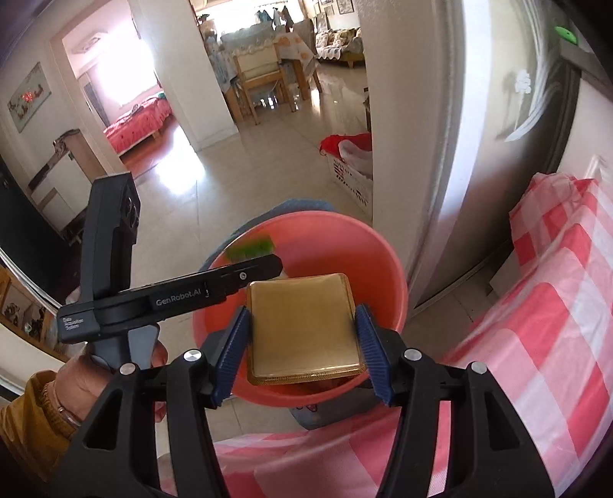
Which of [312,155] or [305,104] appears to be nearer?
[312,155]

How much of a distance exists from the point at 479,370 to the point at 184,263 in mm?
1157

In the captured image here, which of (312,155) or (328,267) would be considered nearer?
(328,267)

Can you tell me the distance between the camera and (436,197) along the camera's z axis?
25.1cm

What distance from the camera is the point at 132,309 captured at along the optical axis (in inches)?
3.88

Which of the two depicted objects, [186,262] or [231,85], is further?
[231,85]

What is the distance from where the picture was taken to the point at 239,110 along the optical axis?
6.051ft

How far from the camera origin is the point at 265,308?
0.405 ft

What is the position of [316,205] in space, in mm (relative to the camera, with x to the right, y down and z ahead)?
(20, -69, 353)

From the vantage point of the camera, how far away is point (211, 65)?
1368 mm

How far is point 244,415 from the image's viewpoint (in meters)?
0.566

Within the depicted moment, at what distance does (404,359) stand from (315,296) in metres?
0.064

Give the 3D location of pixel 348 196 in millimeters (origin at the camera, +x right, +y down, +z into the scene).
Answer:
(207, -247, 1044)

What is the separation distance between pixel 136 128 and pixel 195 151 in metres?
1.806

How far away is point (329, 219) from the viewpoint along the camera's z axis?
27.7cm

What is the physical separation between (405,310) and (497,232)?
0.584m

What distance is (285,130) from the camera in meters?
1.659

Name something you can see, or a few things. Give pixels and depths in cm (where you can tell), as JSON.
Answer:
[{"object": "flat gold box", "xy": [303, 326], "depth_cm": 11.7}, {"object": "green wrapper", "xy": [251, 247]}, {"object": "yellow sleeve", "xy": [27, 418]}]
